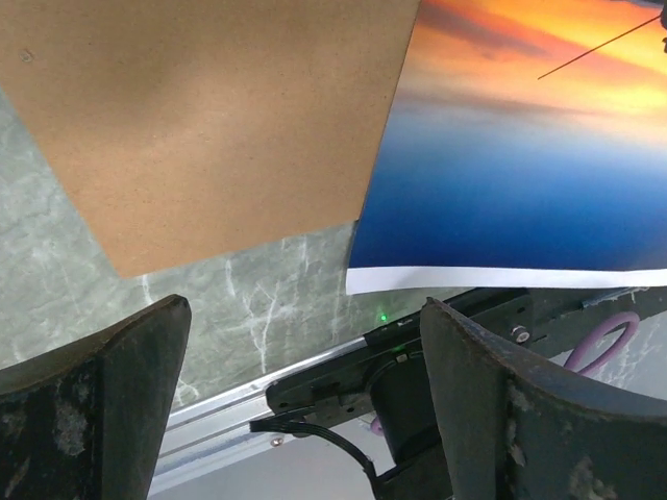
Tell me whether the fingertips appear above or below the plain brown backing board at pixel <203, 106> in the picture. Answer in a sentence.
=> The fingertips appear below the plain brown backing board at pixel <203, 106> in the picture.
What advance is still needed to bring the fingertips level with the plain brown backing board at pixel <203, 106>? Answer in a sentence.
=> The axial distance from the jaws to the plain brown backing board at pixel <203, 106> is 8.3 cm.
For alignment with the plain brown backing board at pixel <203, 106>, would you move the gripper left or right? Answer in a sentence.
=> The plain brown backing board at pixel <203, 106> is positioned to the gripper's left.
